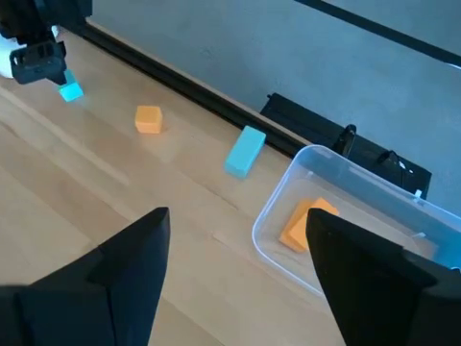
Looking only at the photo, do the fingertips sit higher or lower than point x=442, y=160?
lower
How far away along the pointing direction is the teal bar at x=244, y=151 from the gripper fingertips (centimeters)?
29.8 cm
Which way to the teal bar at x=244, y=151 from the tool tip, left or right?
right
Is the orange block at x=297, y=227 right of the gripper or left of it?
right
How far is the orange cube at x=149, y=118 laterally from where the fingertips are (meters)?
0.089 m to the left
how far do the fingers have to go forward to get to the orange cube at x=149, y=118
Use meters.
0.339 m
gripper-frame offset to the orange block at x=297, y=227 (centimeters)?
10.0 cm to the right, 13.5 cm down, 22.7 cm forward
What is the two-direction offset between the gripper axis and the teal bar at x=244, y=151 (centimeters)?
4.2 cm to the right, 6.2 cm down
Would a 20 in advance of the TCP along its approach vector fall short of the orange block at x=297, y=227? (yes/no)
no
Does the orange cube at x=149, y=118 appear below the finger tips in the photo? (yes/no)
no
